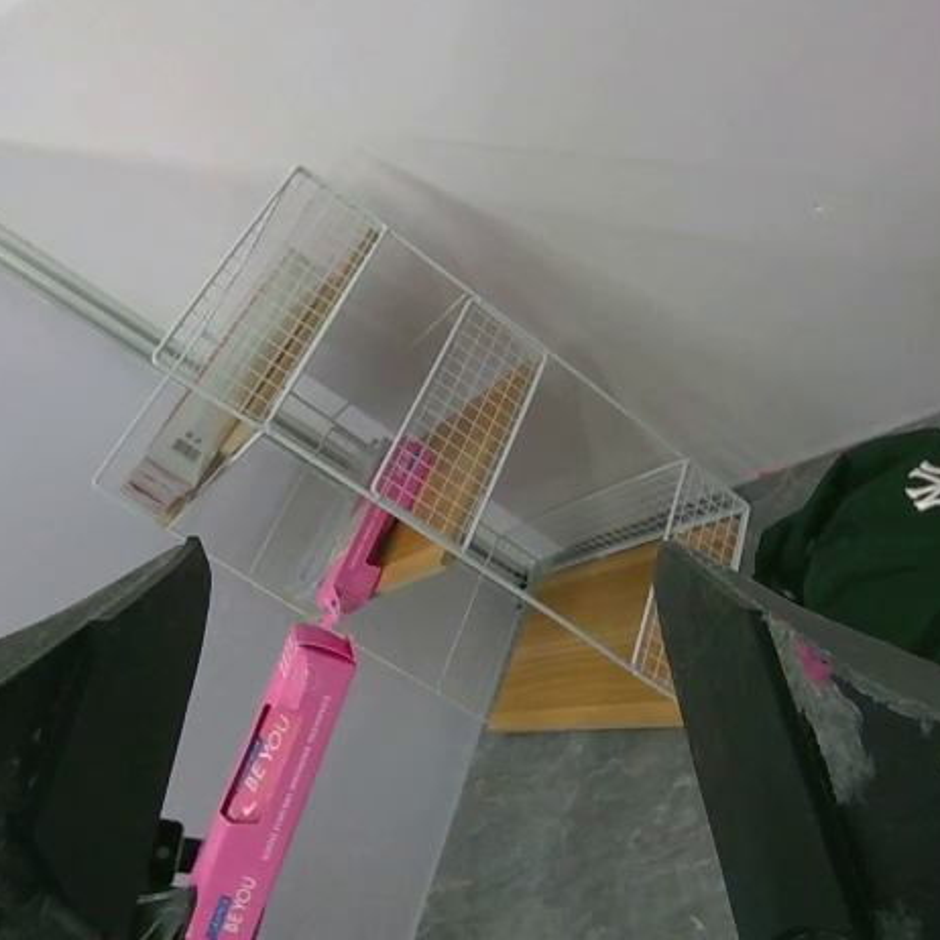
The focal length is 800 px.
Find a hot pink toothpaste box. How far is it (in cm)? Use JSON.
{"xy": [253, 827], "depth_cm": 39.3}
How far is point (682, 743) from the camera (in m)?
0.620
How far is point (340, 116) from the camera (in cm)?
58.5
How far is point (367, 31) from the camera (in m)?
0.524
